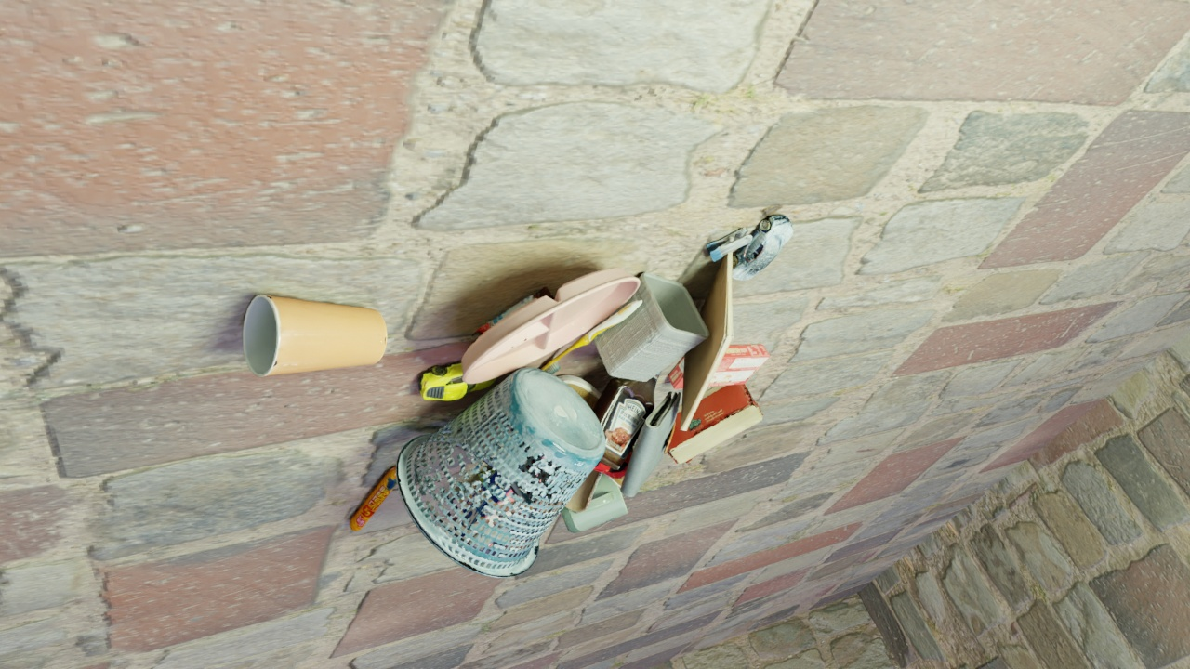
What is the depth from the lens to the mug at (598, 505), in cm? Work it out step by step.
Edge pixels: (561, 513), (620, 488)
Physical size parallel to the image plane ~ 10.9 cm
Size in pixels = sqrt((620 - 561)**2 + (513 - 488)**2) = 64 px
Focal length ~ 850 px
Depth = focal length * physical size / size in pixels = 850 * 10.9 / 64 = 144.8 cm
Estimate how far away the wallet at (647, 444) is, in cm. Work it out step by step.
Edge pixels: (673, 391), (627, 498)
Physical size parallel to the image plane ~ 16.1 cm
Size in pixels = sqrt((673 - 627)**2 + (498 - 391)**2) = 116 px
Depth = focal length * physical size / size in pixels = 850 * 16.1 / 116 = 118.0 cm
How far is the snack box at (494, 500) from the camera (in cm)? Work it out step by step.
Edge pixels: (521, 446), (520, 555)
Physical size parallel to the image plane ~ 16.4 cm
Size in pixels = sqrt((521 - 520)**2 + (555 - 446)**2) = 109 px
Depth = focal length * physical size / size in pixels = 850 * 16.4 / 109 = 127.9 cm
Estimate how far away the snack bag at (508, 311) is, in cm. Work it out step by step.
Edge pixels: (473, 333), (551, 291)
Physical size parallel to the image plane ~ 10.3 cm
Size in pixels = sqrt((551 - 473)**2 + (333 - 291)**2) = 89 px
Depth = focal length * physical size / size in pixels = 850 * 10.3 / 89 = 98.4 cm
